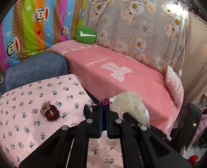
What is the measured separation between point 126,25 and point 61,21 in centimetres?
84.2

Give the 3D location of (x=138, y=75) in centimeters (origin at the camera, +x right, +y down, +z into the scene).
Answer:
(31.9, -7.8, 68.3)

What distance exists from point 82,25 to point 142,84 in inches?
50.16

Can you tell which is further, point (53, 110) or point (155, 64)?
point (155, 64)

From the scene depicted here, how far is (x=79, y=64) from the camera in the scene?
2.117ft

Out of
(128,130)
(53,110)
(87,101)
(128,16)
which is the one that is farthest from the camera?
(128,16)

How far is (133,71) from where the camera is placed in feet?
2.341

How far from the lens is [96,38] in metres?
1.178

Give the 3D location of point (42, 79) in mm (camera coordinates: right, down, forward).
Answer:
(-549, -44, 574)

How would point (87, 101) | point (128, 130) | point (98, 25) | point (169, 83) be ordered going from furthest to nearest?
point (98, 25), point (169, 83), point (87, 101), point (128, 130)

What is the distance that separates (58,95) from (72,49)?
0.648 meters

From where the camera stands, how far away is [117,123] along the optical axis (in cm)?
7.2

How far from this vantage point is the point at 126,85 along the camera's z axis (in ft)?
1.732

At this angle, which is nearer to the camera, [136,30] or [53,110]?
[53,110]

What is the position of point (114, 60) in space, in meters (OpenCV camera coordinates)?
(0.116, -0.247, 0.817)

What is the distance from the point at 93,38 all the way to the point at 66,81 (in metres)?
0.999

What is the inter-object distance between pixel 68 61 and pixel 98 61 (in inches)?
12.72

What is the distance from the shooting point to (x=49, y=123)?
0.256m

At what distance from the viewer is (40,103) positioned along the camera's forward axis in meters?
0.307

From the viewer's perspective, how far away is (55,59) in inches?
27.88

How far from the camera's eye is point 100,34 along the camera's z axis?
1086 millimetres

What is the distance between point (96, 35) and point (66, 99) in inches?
46.48

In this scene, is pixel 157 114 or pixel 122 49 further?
pixel 122 49
